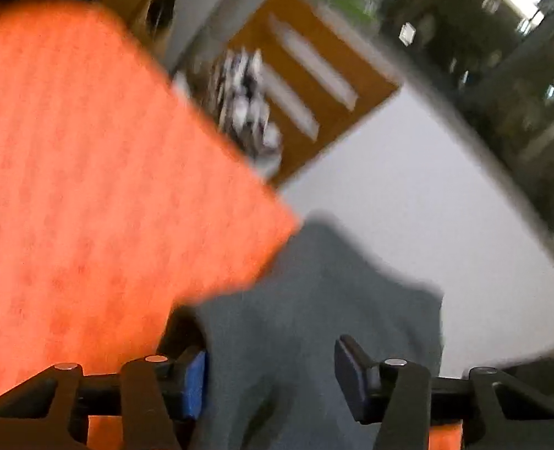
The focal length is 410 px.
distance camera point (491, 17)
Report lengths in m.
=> I'd estimate 1.366 meters.
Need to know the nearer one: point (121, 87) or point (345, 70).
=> I'd say point (121, 87).
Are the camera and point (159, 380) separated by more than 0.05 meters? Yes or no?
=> yes
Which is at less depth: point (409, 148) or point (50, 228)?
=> It's point (50, 228).
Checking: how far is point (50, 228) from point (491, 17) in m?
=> 1.754 meters
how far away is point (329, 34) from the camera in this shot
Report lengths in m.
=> It's 0.931 meters away.
